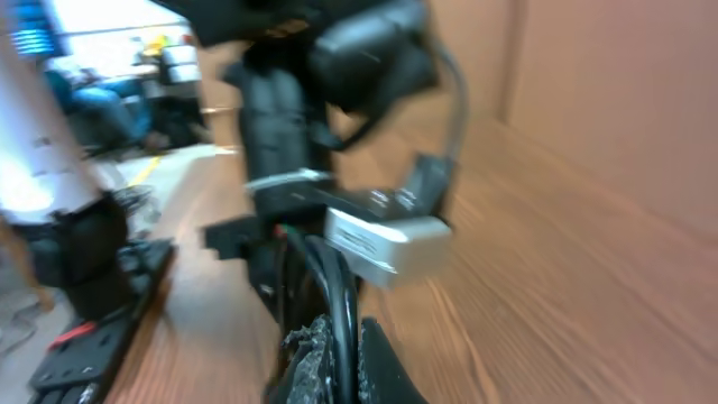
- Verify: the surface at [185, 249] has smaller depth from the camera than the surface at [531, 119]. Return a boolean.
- True
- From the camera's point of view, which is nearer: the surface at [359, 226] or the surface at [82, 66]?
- The surface at [359, 226].
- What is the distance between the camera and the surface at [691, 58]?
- 19.3 inches.
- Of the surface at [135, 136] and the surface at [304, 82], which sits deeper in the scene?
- The surface at [135, 136].
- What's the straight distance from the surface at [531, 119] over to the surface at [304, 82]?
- 31.5 inches.
